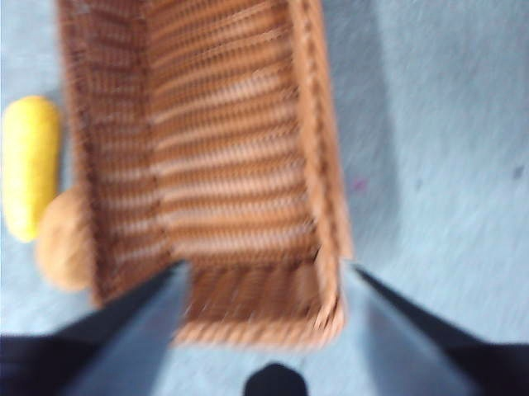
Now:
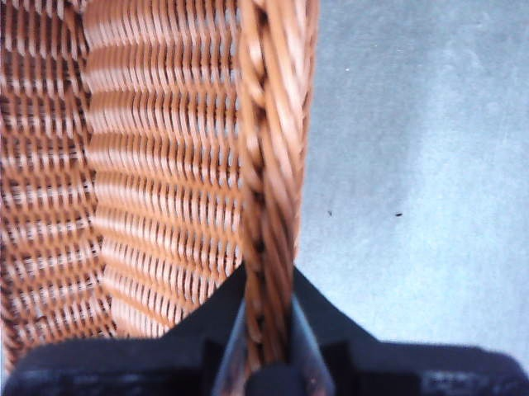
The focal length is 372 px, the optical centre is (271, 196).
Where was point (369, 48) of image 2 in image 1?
out of view
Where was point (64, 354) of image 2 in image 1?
on the gripper
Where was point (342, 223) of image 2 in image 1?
[432, 197]
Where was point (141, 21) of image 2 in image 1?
out of view
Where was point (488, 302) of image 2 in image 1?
out of view
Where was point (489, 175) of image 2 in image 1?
out of view
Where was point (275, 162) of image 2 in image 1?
moved
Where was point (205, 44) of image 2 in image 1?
out of view
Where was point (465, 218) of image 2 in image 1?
out of view
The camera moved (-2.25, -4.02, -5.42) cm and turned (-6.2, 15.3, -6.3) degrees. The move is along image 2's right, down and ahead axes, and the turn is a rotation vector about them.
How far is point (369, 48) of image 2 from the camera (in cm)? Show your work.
In image 1: out of view, so can't triangulate
Estimated depth ≈ 28.9 cm
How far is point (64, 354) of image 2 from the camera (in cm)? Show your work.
In image 1: it moves with the camera, so can't triangulate
Estimated depth ≈ 5.5 cm
